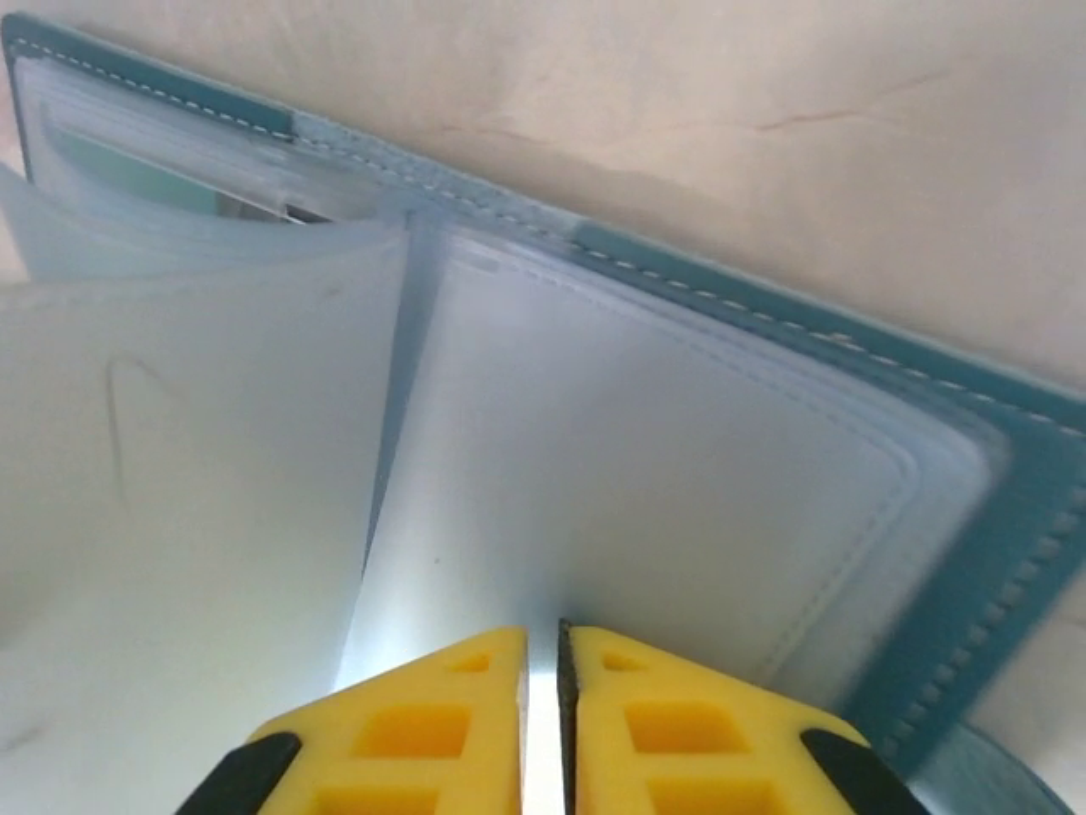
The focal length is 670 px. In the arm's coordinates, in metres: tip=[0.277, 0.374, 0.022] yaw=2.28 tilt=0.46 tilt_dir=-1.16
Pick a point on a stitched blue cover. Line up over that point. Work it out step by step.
Stitched blue cover: pixel (1020, 550)
Going straight down, the gripper lands at: (559, 641)
Offset right in the image ~ 0.051 m
Offset up in the image ~ 0.026 m
Image right, in the arm's axes = (cos(yaw), sin(yaw)) = (cos(2.28), sin(2.28)) = (-0.651, 0.759)
Image up, in the arm's axes = (-sin(yaw), cos(yaw)) = (-0.759, -0.651)
Move = offset right * image right + offset up * image up = 0.051 * (-0.651, 0.759) + 0.026 * (-0.759, -0.651) = (-0.053, 0.022) m
Target = tip + move = (0.277, 0.374) + (-0.053, 0.022) = (0.224, 0.396) m
Length of the move = sqrt((-0.053)**2 + 0.022**2) = 0.057 m
Lined up before moving (within 0.02 m)? 0.057 >= 0.02, so no
